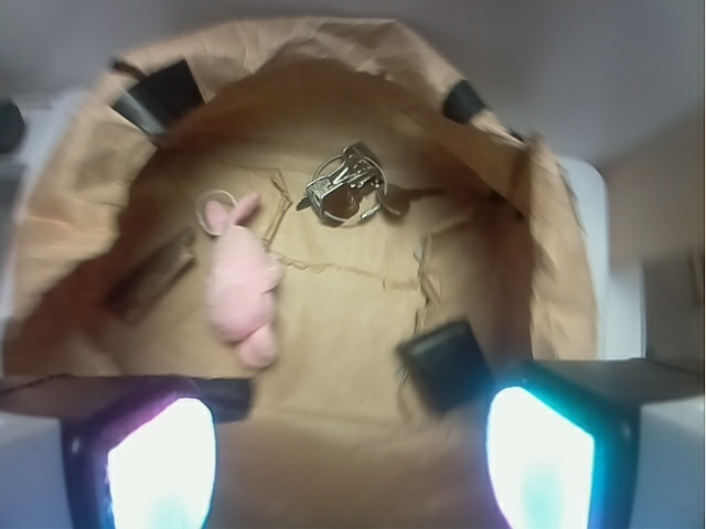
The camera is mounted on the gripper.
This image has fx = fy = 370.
Locate the paper basin and estimate the distance from the camera (centimeters).
Answer:
column 556, row 255, 14 centimetres
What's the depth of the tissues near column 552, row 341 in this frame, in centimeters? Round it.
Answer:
I can't see the tissues here.
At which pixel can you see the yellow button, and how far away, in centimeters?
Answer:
This photo doesn't show any yellow button.
Estimate how far pixel column 427, row 353 lies from pixel column 296, row 267 in the physical scene. Measure in centimeters. Round it.
Answer:
Straight-line distance, pixel column 296, row 267 to pixel column 427, row 353: 10 centimetres.
Please compare pixel column 629, row 43 and pixel column 62, row 212 and say which is nearer to the camera.
Answer:
Comparing how far pixel column 629, row 43 and pixel column 62, row 212 are from the camera, the nearer is pixel column 62, row 212.
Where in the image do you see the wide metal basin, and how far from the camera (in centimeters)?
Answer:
I don't see a wide metal basin.
